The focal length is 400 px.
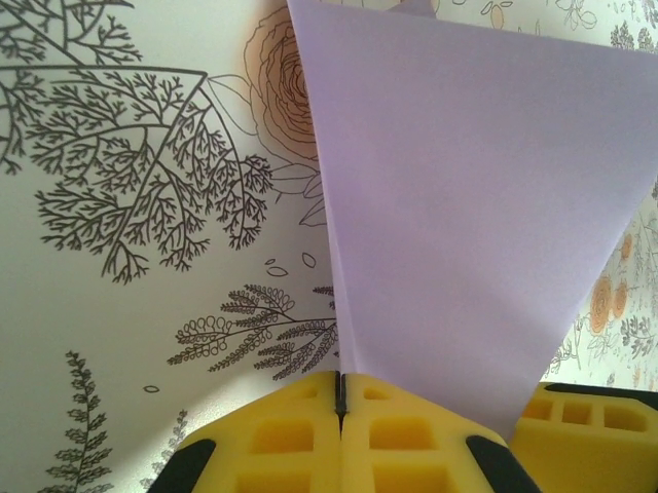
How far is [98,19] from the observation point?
74 millimetres

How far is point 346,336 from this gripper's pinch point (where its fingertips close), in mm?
28

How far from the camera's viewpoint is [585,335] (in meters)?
0.256

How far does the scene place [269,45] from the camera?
0.097 m

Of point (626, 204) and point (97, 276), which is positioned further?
point (626, 204)

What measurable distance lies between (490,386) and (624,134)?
0.303 ft

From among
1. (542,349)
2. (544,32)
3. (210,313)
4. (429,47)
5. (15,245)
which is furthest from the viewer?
(544,32)

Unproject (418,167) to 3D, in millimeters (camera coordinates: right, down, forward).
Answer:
(25, -23, 117)

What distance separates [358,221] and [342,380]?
0.156 ft

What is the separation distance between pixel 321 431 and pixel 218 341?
4.0 centimetres

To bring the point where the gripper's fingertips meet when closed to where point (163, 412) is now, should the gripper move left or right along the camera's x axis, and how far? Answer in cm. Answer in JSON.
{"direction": "left", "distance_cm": 4.0}

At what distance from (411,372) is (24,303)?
0.103 metres

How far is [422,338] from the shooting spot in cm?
12.6

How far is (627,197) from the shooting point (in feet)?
0.430

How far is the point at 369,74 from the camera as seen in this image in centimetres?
11.0

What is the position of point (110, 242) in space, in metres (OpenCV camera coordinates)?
(-0.044, -0.001, 0.080)

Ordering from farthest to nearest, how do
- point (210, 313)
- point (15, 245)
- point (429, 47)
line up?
point (429, 47)
point (210, 313)
point (15, 245)

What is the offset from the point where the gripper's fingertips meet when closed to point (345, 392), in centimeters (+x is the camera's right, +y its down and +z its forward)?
(0.1, -0.5, -1.4)

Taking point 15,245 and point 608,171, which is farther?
point 608,171

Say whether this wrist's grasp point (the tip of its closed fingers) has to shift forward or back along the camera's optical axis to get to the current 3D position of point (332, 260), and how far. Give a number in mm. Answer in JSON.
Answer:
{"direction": "forward", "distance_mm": 22}

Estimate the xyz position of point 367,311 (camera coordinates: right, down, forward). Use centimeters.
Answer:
(1.1, 2.0, 12.1)

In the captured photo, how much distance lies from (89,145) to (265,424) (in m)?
0.062

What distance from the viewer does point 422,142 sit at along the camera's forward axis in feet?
0.383

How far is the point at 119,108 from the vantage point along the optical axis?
7.8 cm

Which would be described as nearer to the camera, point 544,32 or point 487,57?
point 487,57

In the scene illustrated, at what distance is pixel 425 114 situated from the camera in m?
0.116

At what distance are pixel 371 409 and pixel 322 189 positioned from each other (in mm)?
61
